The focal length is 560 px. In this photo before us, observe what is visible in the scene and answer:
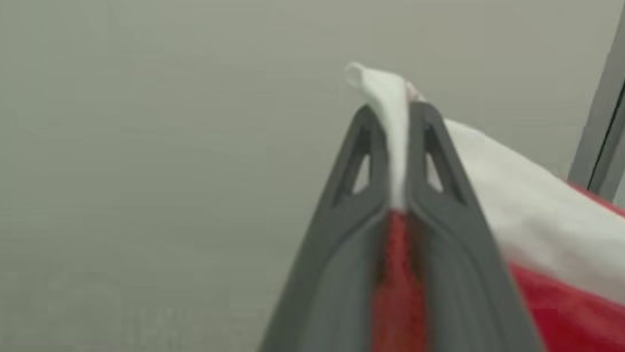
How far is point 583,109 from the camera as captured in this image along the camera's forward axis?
0.58 meters

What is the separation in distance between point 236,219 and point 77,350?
14.92 inches

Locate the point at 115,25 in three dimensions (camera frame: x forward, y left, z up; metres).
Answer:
(0.585, 0.198, 0.153)

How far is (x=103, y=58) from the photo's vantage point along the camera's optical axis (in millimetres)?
605

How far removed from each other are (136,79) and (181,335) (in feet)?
1.17

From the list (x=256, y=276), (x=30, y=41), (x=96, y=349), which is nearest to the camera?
(x=96, y=349)

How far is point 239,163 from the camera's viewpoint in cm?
65.3

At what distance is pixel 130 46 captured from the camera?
594mm

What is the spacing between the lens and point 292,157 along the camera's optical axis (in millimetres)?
641

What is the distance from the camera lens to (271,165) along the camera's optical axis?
0.65 m

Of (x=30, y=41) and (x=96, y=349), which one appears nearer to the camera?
(x=96, y=349)

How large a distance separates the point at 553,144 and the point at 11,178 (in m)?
0.62

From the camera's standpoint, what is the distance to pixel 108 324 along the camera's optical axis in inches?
13.12

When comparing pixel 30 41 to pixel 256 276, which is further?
pixel 30 41

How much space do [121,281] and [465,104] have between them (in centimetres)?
37.8

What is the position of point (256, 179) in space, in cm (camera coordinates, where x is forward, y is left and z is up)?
(66.2, 6.2, -0.2)

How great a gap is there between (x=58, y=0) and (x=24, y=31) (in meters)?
0.05

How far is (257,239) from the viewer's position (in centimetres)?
70.1

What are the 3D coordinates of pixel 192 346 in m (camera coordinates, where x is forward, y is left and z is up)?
(0.322, 0.060, -0.087)

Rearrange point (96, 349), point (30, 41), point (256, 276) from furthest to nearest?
point (30, 41) > point (256, 276) > point (96, 349)

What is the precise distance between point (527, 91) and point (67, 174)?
0.52 m

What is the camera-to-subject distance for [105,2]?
1.883 feet
